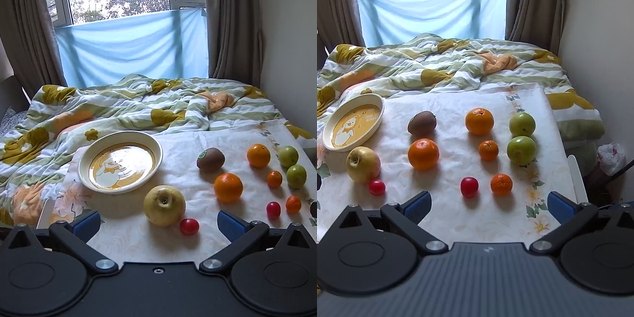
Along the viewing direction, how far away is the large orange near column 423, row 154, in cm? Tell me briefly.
The depth is 30 cm.
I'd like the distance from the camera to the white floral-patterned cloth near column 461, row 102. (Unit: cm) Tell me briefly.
I'd say 43 cm.
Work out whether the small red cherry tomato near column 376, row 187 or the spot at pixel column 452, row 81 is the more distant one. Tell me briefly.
The spot at pixel column 452, row 81 is further.
